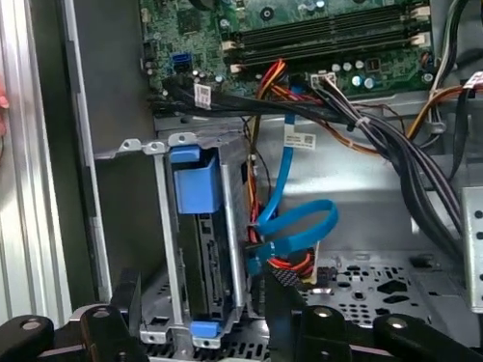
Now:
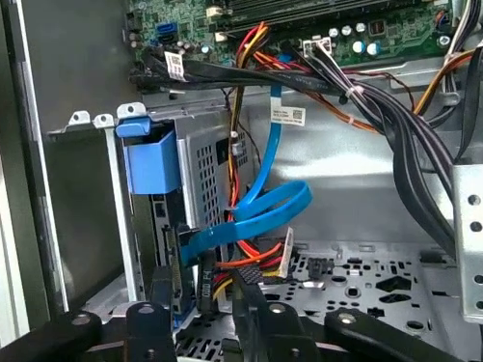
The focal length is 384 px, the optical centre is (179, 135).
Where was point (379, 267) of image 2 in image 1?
[376, 273]
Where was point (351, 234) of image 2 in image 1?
[346, 244]
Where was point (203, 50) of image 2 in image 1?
[217, 79]
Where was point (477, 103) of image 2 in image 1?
[466, 134]
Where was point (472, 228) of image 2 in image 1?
[478, 237]
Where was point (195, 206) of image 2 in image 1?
[235, 223]
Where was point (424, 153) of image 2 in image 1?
[423, 174]
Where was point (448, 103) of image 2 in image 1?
[435, 131]
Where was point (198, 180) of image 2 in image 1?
[234, 199]
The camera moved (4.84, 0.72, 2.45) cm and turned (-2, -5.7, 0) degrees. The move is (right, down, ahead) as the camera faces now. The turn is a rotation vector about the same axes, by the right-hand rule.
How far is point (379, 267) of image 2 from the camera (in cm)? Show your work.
Same point in image 1: (376, 273)
Lens distortion: small
Corrected for the turn = (376, 273) rotated by (2, 5.7, 0) degrees = (424, 266)
Shift in x = 424 - 379 = 45 px
Pixels from centre = 424 - 179 = 245 px
Depth = (focal length * move right - pixels from centre * move ahead) / shift = (384 * 4.84 - 245 * 2.45) / 45 = (1858.56 - 600.25) / 45 = 1258.31 / 45 = 28.0 cm
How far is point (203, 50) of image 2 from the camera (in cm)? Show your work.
Same point in image 1: (217, 79)
Lens distortion: small
Corrected for the turn = (217, 79) rotated by (2, 5.7, 0) degrees = (256, 64)
Shift in x = 256 - 203 = 53 px
Pixels from centre = 256 - 179 = 77 px
Depth = (focal length * move right - pixels from centre * move ahead) / shift = (384 * 4.84 - 77 * 2.45) / 53 = (1858.56 - 188.65) / 53 = 1669.91 / 53 = 31.5 cm
